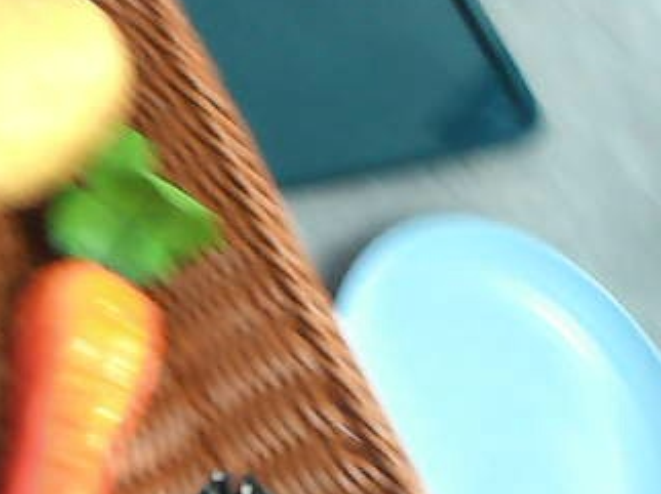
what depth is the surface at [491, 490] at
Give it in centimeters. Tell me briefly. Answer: 38.7 centimetres from the camera.
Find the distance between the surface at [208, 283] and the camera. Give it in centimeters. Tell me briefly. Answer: Estimated at 31.9 centimetres.
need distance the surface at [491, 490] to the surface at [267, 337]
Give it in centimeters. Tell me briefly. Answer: roughly 13.7 centimetres
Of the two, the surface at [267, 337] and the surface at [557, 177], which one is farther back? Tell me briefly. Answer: The surface at [557, 177] is deeper.
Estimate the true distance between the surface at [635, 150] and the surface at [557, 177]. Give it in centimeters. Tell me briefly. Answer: The distance is about 8.5 centimetres.
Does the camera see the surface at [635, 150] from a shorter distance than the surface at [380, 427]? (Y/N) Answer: N
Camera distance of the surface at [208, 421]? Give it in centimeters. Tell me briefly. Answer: 31.2 centimetres from the camera.
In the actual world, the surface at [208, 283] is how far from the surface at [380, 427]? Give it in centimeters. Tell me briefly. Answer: About 7.7 centimetres.
